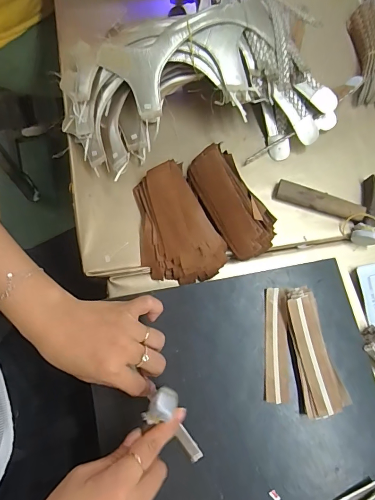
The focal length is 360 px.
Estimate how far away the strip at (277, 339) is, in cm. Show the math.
Endpoints: (277, 287), (277, 404)
Real size ~ 13.0 cm
Apparent size = 404 - 287 = 117 px
Depth = focal length * real size / apparent size = 360 * 13.0 / 117 = 40.0 cm
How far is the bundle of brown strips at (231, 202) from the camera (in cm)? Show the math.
Endpoints: (197, 155), (264, 252)
Real size ~ 14.2 cm
Apparent size = sqrt((264 - 197)**2 + (252 - 155)**2) = 118 px
Depth = focal length * real size / apparent size = 360 * 14.2 / 118 = 43.3 cm
